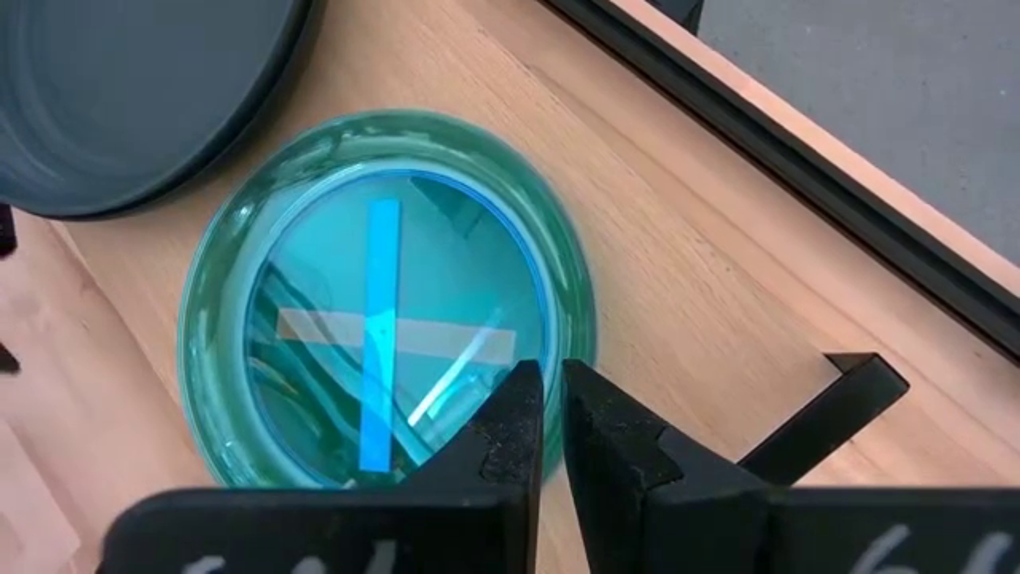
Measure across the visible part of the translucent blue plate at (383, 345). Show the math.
Physical size ≈ 15.4 cm
Opposite edges: (185, 299), (592, 299)
Size in pixels = 592 − 185 = 407 px
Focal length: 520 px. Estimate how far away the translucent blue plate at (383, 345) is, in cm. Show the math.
Distance from the camera = focal length × physical size ÷ size in pixels = 520 × 15.4 ÷ 407 = 19.7 cm
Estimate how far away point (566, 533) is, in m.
0.17
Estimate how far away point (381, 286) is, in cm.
19.5
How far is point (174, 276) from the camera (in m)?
0.22
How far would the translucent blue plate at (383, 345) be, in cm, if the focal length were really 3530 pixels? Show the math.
Distance from the camera = focal length × physical size ÷ size in pixels = 3530 × 15.4 ÷ 407 = 133.6 cm
